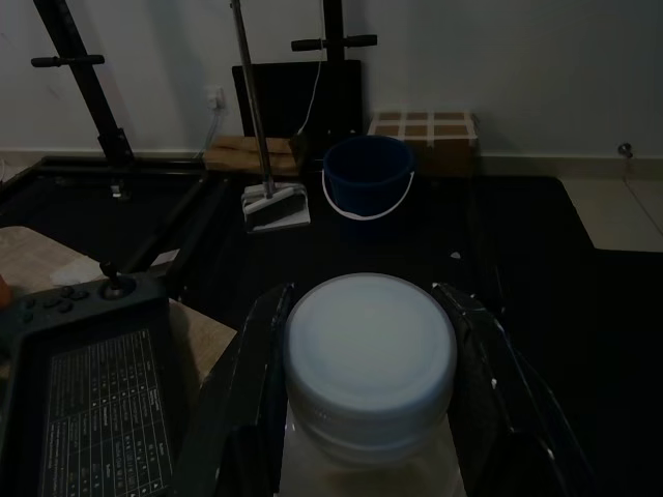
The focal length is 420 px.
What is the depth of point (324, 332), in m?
0.082
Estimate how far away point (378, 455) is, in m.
0.085
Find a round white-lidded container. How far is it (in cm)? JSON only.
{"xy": [371, 341], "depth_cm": 8.0}
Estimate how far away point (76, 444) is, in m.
0.235
